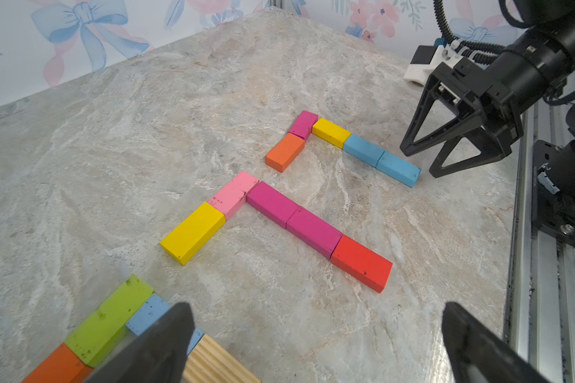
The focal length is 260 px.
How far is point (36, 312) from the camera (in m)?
0.231
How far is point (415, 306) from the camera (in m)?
0.267
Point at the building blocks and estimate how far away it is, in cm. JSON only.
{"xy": [313, 228], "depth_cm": 29.4}
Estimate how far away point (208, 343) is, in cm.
21.7
